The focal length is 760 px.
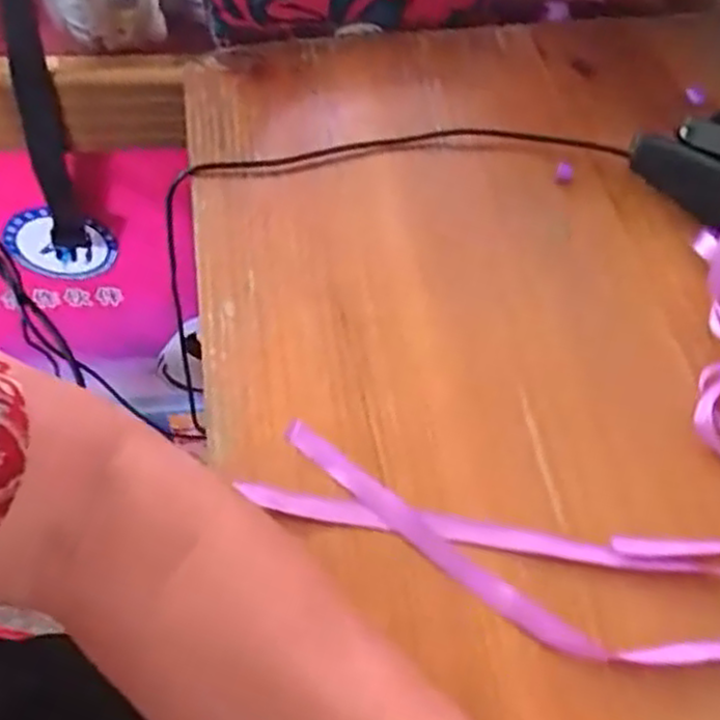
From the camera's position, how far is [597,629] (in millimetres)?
291

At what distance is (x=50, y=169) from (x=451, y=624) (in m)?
0.43

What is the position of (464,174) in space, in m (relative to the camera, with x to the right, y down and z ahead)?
(0.059, -0.104, 0.422)

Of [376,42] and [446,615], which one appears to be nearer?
[446,615]

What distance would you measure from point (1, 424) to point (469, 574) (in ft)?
0.58

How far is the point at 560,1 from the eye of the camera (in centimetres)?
51.0

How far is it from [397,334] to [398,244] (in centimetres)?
6.1

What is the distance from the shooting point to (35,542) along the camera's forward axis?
246 millimetres

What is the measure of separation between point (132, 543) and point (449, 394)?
0.15 m

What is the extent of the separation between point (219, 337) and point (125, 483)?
0.401 feet

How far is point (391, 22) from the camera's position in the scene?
46.8 cm

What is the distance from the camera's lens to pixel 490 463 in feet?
1.07

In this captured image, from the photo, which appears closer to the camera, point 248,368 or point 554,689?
point 554,689

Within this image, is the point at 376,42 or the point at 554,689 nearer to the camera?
the point at 554,689

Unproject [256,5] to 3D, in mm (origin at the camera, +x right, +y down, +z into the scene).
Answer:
(-62, -211, 444)

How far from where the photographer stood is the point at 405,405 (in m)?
0.34

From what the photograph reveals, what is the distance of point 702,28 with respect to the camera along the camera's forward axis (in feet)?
1.70

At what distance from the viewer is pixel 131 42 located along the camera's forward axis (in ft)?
1.70

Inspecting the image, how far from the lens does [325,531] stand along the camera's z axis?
1.013 ft

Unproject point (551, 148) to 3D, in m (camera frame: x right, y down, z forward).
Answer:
(0.109, -0.120, 0.425)

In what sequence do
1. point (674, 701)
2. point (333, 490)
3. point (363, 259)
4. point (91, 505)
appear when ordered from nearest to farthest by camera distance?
1. point (91, 505)
2. point (674, 701)
3. point (333, 490)
4. point (363, 259)

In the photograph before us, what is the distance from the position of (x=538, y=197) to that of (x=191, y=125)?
0.681 ft

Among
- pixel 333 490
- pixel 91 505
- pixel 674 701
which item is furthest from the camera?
pixel 333 490
